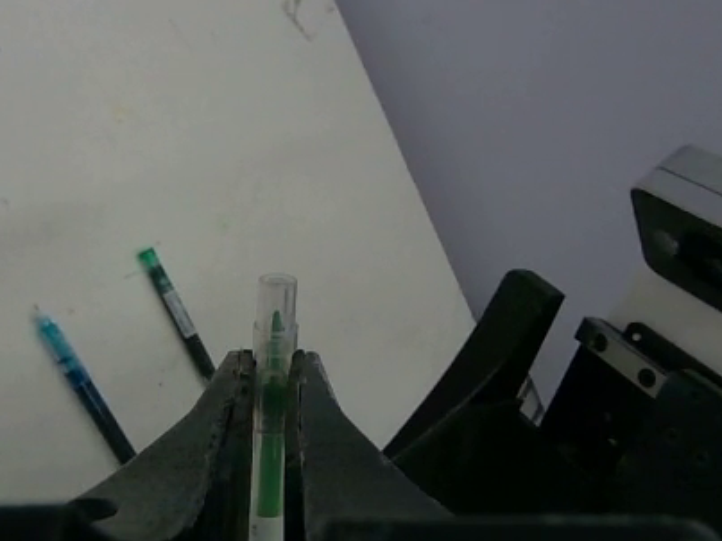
How far is pixel [215, 103] to pixel [61, 101] (m)?
=> 0.137
Estimate how far from the lens pixel [463, 51] is. (in m)
=> 0.729
Give me the depth of pixel [61, 101]. (in m)
=> 0.400
